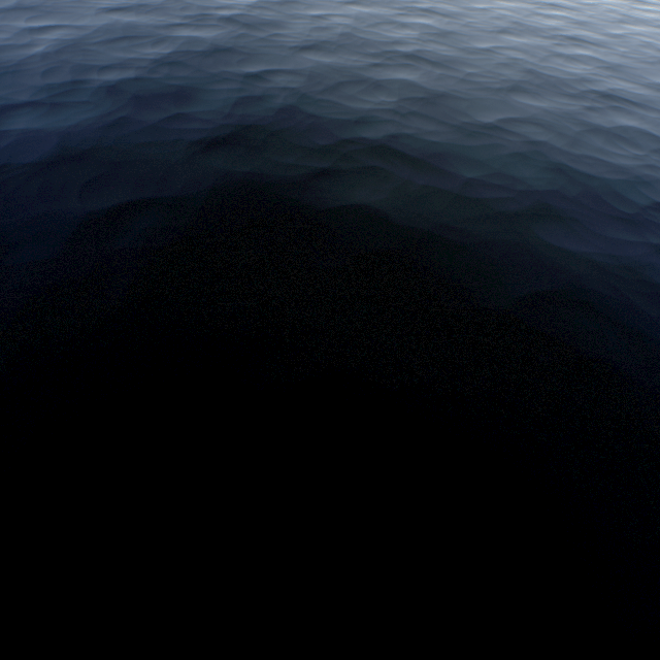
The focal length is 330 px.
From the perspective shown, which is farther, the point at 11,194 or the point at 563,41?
the point at 563,41

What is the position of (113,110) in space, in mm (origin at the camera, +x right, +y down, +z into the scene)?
(-14403, -14609, 22000)

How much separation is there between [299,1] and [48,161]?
4182 cm

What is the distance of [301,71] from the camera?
28.8 m

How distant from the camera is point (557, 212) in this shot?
20016 mm

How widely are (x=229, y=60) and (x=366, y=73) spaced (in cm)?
1217

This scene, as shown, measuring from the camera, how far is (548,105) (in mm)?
29703

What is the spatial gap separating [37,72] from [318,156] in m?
22.2

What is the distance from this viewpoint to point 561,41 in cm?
4269

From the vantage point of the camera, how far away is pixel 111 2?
34781mm

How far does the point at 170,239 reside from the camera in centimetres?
1559

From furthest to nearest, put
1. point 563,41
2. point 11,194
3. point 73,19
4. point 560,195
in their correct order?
point 563,41 > point 73,19 > point 560,195 > point 11,194

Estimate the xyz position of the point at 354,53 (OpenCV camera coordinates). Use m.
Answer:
(2.41, -27.58, 32.88)

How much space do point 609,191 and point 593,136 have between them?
8514 millimetres

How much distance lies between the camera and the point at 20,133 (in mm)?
19438

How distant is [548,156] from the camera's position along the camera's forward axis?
24016mm

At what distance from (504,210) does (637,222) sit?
852 centimetres

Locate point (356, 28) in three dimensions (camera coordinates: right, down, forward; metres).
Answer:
(2.99, -34.31, 37.53)

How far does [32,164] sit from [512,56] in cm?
4665

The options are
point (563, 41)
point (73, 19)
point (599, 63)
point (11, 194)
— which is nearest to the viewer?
point (11, 194)

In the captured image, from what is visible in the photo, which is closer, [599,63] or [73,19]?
[73,19]

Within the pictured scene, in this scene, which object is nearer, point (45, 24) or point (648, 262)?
point (648, 262)

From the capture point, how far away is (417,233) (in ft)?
57.7
